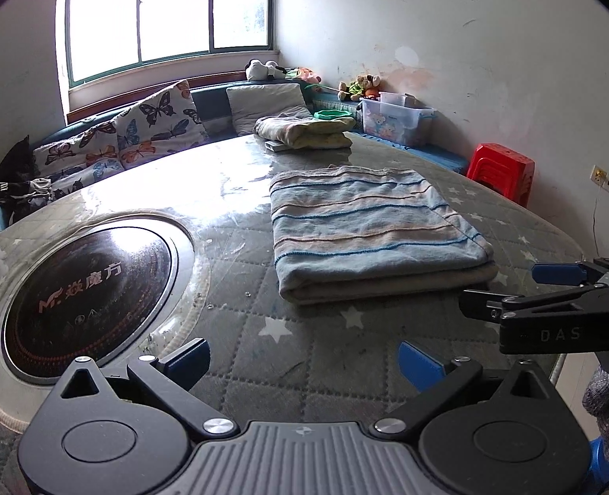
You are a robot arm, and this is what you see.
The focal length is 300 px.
Of the point at 160,47 and the point at 196,193, the one sitting further away is the point at 160,47.
From where the picture was taken, the point at 121,52 is about 183.8 centimeters away.
The point at 267,44 appears at a camera distance of 263.7 centimeters.
Measured from the camera, the point at 266,161 is 49.9 centimeters away.
Between the point at 142,394 and the point at 187,354, the one closer to the camera is the point at 142,394.
